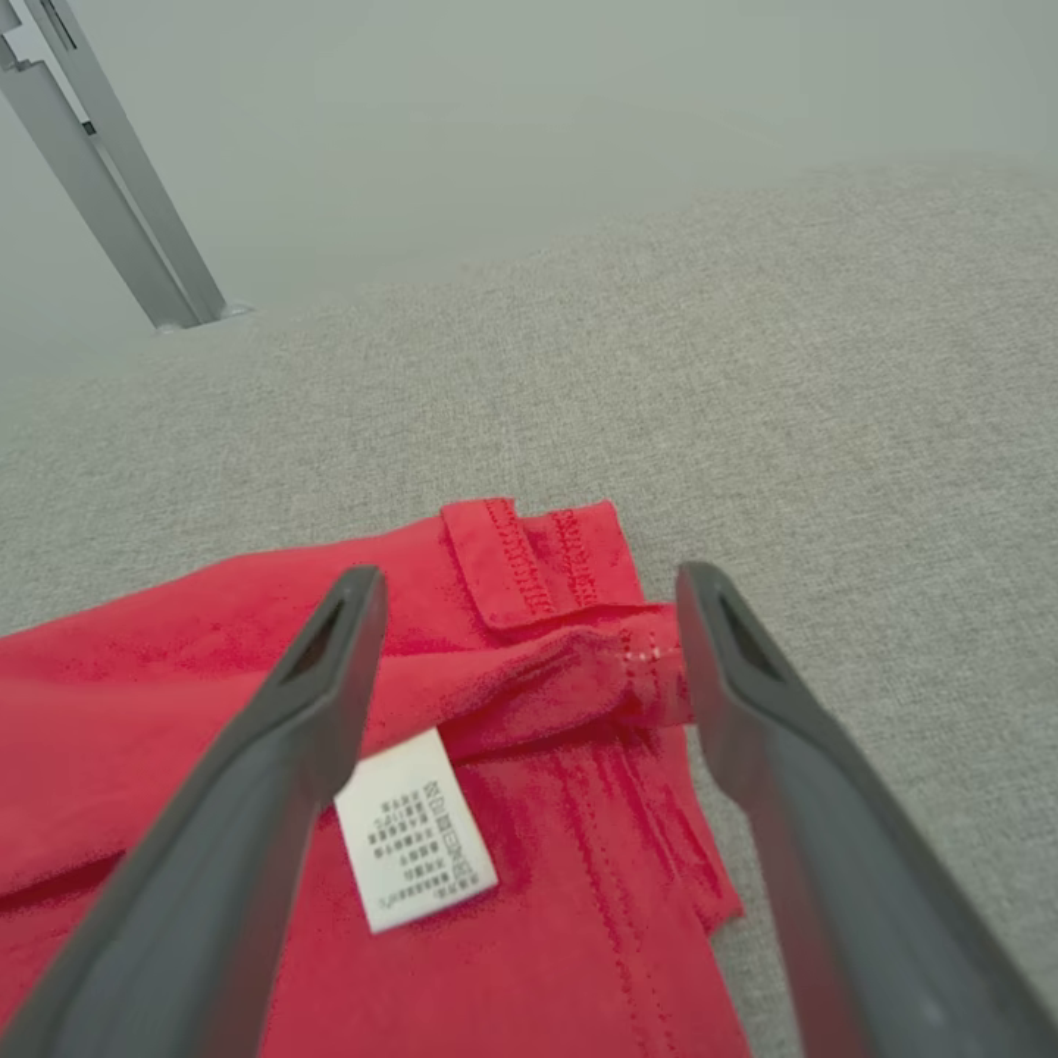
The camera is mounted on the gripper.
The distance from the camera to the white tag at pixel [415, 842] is 14.0 cm.
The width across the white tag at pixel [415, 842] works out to 2.6 cm.
